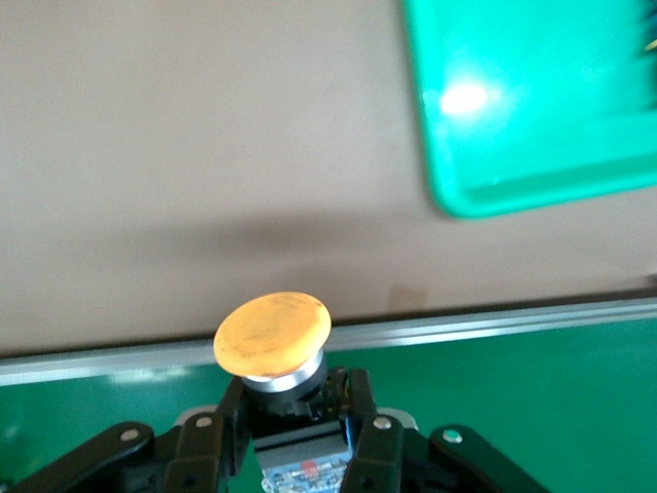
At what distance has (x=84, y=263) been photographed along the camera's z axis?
0.996ft

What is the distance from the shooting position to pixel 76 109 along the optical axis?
281 millimetres

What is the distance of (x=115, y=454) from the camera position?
10.1cm

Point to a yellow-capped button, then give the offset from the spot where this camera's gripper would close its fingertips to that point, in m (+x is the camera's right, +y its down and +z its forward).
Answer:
(273, 333), offset (-0.008, -0.032, -0.032)

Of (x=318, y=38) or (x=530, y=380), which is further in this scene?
(x=318, y=38)

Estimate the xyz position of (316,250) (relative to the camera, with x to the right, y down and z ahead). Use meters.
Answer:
(-0.011, 0.001, 0.300)

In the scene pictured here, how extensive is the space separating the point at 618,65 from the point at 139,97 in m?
0.34

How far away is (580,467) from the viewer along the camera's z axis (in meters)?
0.26

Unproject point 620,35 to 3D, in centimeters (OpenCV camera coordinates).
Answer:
(19.7, -14.5, 26.8)

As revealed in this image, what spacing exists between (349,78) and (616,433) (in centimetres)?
29.2

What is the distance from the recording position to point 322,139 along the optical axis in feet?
0.93

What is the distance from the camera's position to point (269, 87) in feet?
0.91

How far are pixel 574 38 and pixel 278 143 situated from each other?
215 millimetres

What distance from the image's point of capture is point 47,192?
0.29m

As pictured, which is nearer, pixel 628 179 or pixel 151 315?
pixel 628 179

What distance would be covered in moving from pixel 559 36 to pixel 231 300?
301mm

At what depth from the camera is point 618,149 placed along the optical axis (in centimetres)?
28.2
